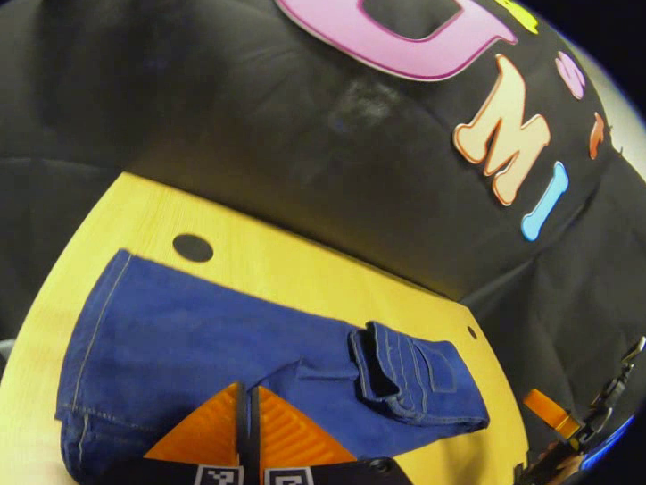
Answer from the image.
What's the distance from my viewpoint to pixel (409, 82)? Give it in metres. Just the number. 0.332
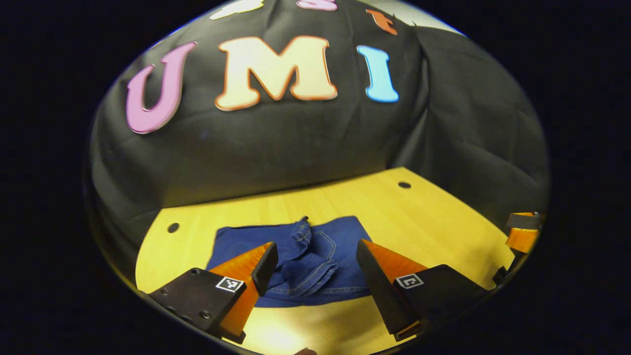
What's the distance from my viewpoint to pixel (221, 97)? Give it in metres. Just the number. 0.293
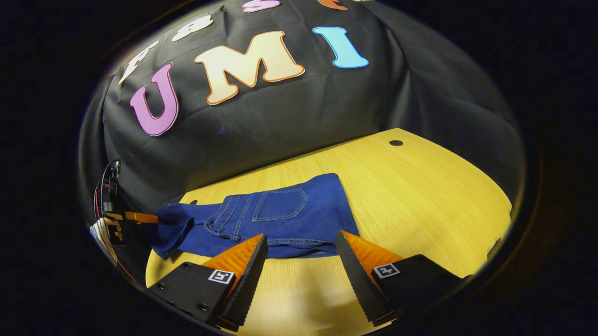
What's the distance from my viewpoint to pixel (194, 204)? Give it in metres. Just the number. 0.500
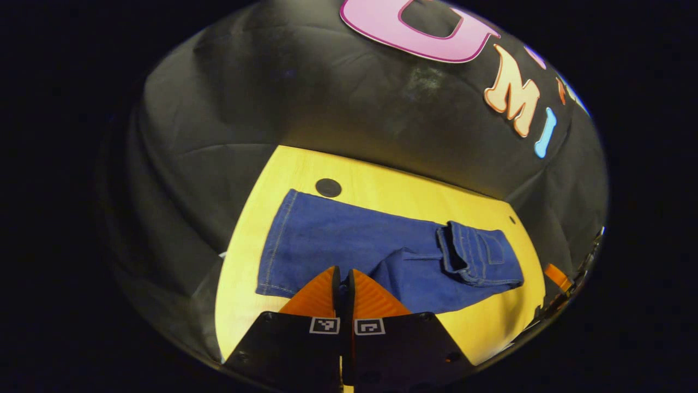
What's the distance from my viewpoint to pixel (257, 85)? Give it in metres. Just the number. 0.246
